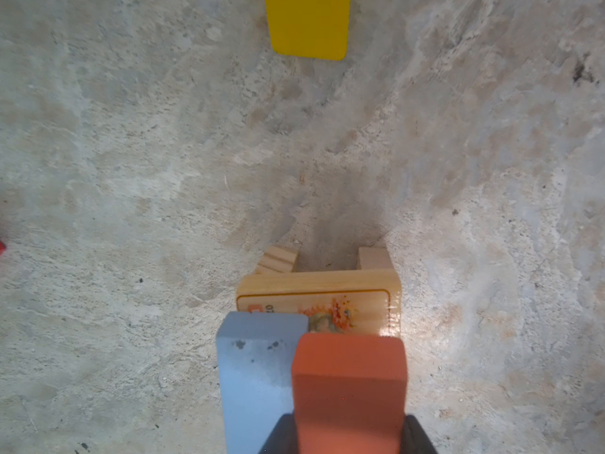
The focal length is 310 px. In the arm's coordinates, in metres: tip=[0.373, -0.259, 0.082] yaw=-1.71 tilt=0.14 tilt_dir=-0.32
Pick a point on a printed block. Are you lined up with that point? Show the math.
Printed block: pixel (320, 302)
Where the gripper would land: (343, 431)
Gap right in the image ≈ -0.008 m
Gap up in the image ≈ 0.025 m
Image right, in the arm's axes = (cos(yaw), sin(yaw)) = (cos(-1.71), sin(-1.71)) = (-0.139, -0.990)
Image up, in the arm's axes = (-sin(yaw), cos(yaw)) = (0.990, -0.139)
Move = gap right × image right + gap up × image up = -0.008 × (-0.139, -0.990) + 0.025 × (0.990, -0.139) = (0.026, 0.004) m
New position = tip + move = (0.373, -0.259) + (0.026, 0.004) = (0.399, -0.255) m
Length of the move = √(0.026² + 0.004²) = 0.026 m
Lined up (within 0.02 m)? 0.026 ≥ 0.02, so no
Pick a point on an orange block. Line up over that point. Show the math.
Orange block: pixel (348, 377)
Where the gripper would land: (343, 431)
Gap right in the image ≈ 0.000 m
Gap up in the image ≈ 0.027 m
Image right, in the arm's axes = (cos(yaw), sin(yaw)) = (cos(-1.71), sin(-1.71)) = (-0.139, -0.990)
Image up, in the arm's axes = (-sin(yaw), cos(yaw)) = (0.990, -0.139)
Move = gap right × image right + gap up × image up = 0.000 × (-0.139, -0.990) + 0.027 × (0.990, -0.139) = (0.027, -0.004) m
New position = tip + move = (0.373, -0.259) + (0.027, -0.004) = (0.400, -0.263) m
Length of the move = √(0.027² + (-0.004)²) = 0.027 m
Lined up before moving (within 0.02 m)? 0.027 ≥ 0.02, so no
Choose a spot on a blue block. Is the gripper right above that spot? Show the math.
Blue block: pixel (255, 388)
Where the gripper would land: (343, 431)
Gap right in the image ≈ -0.030 m
Gap up in the image ≈ 0.003 m
Image right, in the arm's axes = (cos(yaw), sin(yaw)) = (cos(-1.71), sin(-1.71)) = (-0.139, -0.990)
Image up, in the arm's axes = (-sin(yaw), cos(yaw)) = (0.990, -0.139)
Move = gap right × image right + gap up × image up = -0.030 × (-0.139, -0.990) + 0.003 × (0.990, -0.139) = (0.007, 0.029) m
New position = tip + move = (0.373, -0.259) + (0.007, 0.029) = (0.380, -0.230) m
Length of the move = √(0.007² + 0.029²) = 0.030 m
Lined up (within 0.02 m)? 0.030 ≥ 0.02, so no
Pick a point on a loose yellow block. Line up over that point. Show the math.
Loose yellow block: pixel (306, 2)
Where the gripper would land: (343, 431)
Gap right in the image ≈ -0.011 m
Gap up in the image ≈ 0.119 m
Image right, in the arm's axes = (cos(yaw), sin(yaw)) = (cos(-1.71), sin(-1.71)) = (-0.139, -0.990)
Image up, in the arm's axes = (-sin(yaw), cos(yaw)) = (0.990, -0.139)
Move = gap right × image right + gap up × image up = -0.011 × (-0.139, -0.990) + 0.119 × (0.990, -0.139) = (0.119, -0.006) m
New position = tip + move = (0.373, -0.259) + (0.119, -0.006) = (0.492, -0.265) m
Length of the move = √(0.119² + (-0.006)²) = 0.119 m
Lined up before moving (within 0.02 m)? 0.119 ≥ 0.02, so no
